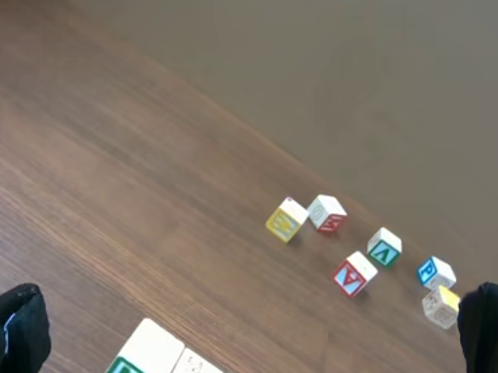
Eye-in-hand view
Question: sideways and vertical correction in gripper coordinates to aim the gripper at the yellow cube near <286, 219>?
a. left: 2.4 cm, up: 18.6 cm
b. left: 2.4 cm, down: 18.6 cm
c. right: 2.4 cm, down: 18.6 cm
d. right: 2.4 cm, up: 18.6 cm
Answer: c. right: 2.4 cm, down: 18.6 cm

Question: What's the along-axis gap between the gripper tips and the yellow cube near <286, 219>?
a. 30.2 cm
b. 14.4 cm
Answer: a. 30.2 cm

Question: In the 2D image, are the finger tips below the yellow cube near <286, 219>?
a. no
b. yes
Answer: b. yes

